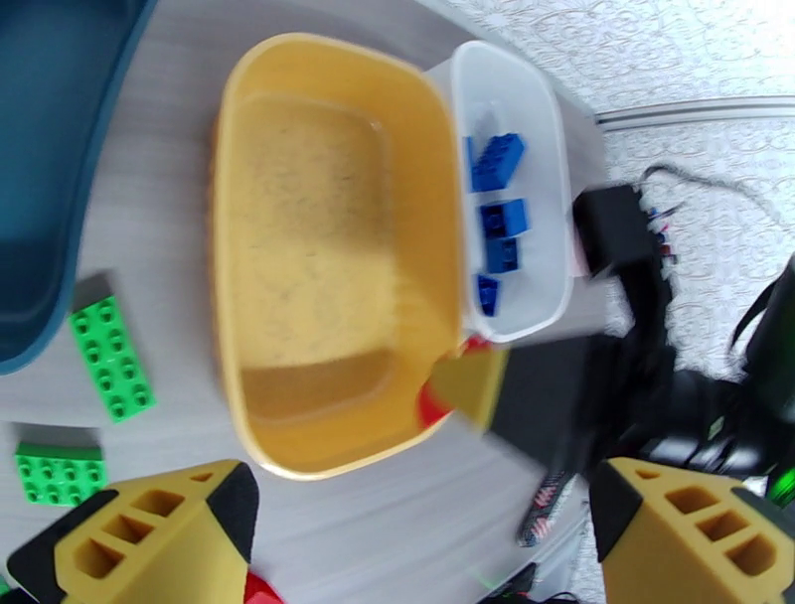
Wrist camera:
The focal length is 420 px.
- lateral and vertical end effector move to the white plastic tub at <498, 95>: 8.8 cm right, 8.6 cm up
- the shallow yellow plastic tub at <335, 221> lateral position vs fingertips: 5.3 cm left
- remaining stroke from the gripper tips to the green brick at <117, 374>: 7.8 cm
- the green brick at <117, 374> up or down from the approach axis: down
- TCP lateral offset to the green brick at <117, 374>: 15.6 cm left
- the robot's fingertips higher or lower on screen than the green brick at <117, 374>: lower
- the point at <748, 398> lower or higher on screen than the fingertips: higher
